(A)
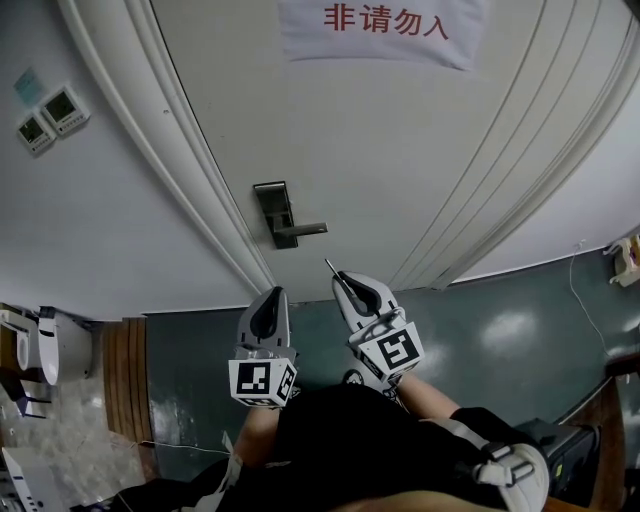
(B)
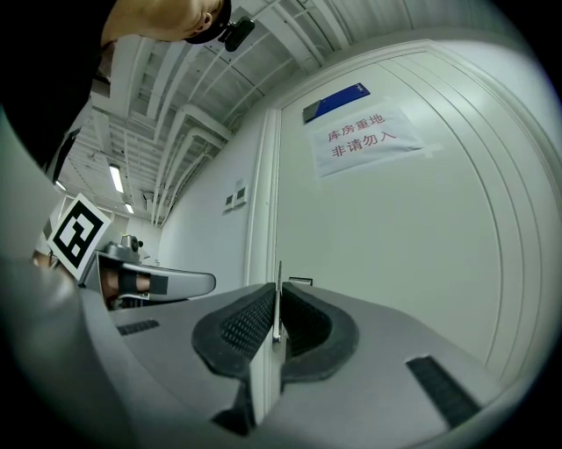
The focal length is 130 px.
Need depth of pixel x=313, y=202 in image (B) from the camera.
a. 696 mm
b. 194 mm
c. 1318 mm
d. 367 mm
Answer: d
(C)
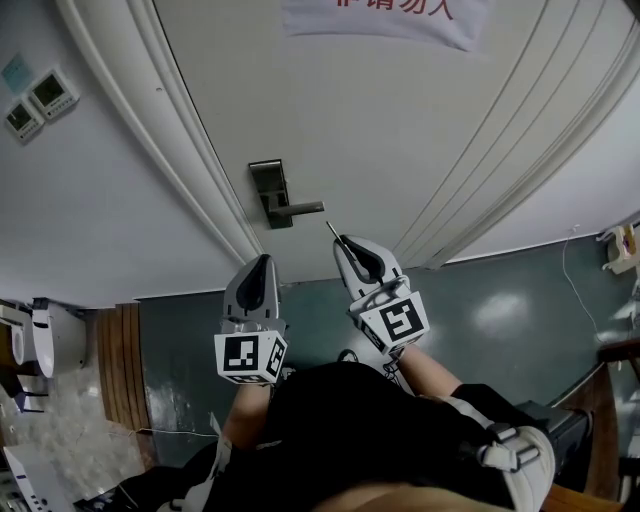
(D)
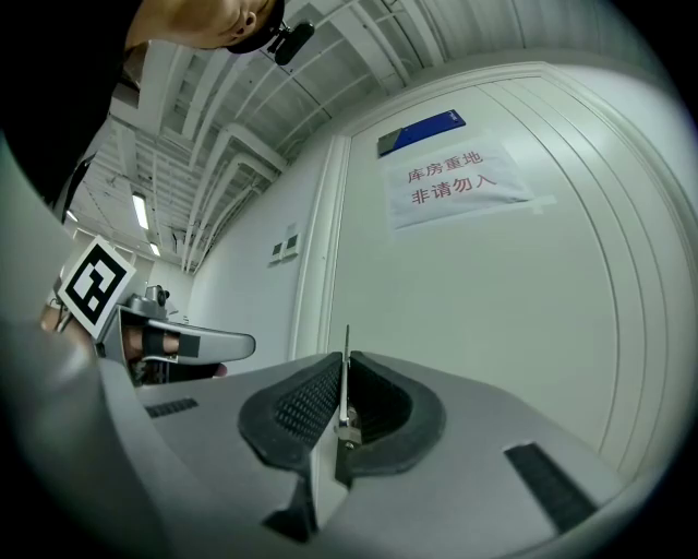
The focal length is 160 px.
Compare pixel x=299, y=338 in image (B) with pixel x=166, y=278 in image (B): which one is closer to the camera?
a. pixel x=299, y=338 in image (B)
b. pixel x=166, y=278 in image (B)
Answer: a
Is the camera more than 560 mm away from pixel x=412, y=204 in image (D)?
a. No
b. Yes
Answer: a
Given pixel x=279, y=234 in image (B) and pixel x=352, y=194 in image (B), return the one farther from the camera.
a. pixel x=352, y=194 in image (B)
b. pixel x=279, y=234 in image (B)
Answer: b
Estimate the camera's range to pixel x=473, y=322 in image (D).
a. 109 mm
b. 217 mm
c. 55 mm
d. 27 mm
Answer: b
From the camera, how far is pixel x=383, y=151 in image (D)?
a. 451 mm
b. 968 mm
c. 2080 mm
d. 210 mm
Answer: a
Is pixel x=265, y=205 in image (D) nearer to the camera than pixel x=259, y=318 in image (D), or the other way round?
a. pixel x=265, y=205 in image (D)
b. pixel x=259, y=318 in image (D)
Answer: b
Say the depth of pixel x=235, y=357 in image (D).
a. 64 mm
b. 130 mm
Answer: b
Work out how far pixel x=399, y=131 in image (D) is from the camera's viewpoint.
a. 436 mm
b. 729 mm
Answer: a
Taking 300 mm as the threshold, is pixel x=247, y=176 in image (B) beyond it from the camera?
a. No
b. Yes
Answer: b
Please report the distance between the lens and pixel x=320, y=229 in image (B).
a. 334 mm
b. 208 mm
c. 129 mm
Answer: a
